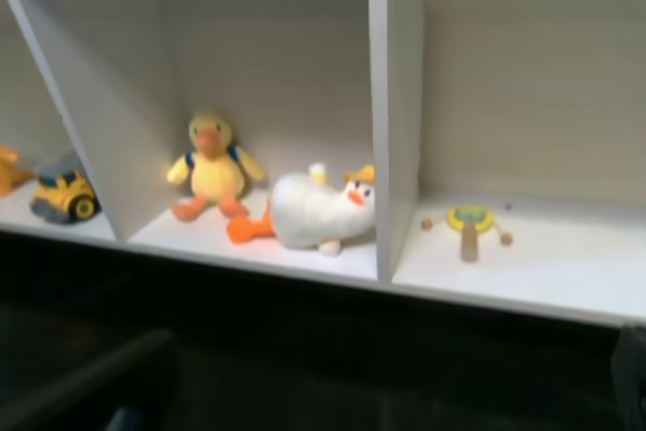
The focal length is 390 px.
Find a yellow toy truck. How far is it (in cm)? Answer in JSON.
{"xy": [64, 194], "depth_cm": 46.6}
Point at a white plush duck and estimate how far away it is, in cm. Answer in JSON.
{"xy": [315, 212], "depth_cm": 38.8}
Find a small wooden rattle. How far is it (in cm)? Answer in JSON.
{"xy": [467, 225], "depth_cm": 43.0}
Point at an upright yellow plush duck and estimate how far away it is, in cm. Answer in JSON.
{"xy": [214, 165], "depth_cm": 48.8}
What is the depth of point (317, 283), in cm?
50.1
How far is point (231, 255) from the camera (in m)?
0.417
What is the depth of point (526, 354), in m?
0.400
